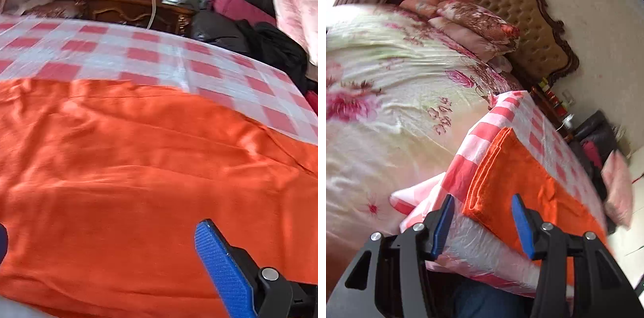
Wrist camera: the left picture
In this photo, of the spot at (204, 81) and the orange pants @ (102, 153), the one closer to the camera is the orange pants @ (102, 153).
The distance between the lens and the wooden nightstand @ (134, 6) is 95.6 cm.
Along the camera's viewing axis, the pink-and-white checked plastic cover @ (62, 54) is 34.8 cm out.
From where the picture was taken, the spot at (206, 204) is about 18.2 cm away.
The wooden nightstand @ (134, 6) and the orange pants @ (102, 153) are 101.6 cm apart.
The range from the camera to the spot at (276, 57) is 69.1 cm.
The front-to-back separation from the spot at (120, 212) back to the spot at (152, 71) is 18.3 cm.
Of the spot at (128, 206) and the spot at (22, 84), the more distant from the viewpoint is the spot at (22, 84).
